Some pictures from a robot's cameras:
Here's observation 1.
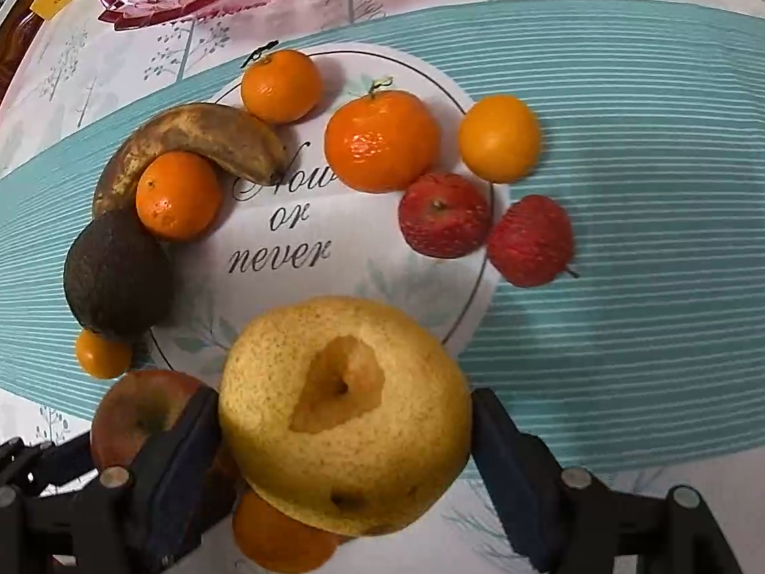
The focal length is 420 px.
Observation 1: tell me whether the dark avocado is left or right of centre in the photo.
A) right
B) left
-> B)
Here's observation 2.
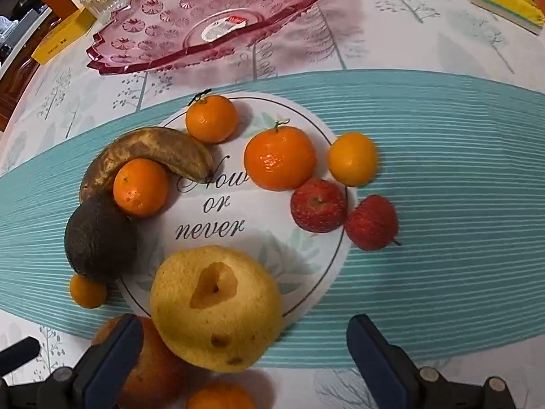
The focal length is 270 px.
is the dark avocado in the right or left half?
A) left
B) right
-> A)
